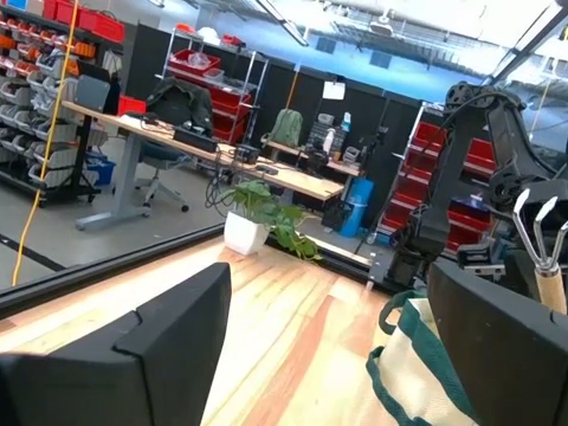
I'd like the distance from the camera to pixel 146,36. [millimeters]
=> Estimated at 4274 mm.
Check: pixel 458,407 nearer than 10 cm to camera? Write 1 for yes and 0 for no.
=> 0
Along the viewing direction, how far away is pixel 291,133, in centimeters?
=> Depth: 399.7 cm.
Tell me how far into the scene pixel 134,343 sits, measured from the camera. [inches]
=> The depth is 2.5 in.
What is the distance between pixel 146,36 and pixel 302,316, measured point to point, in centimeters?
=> The distance is about 454.1 cm.
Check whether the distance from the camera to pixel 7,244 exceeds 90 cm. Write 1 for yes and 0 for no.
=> 1
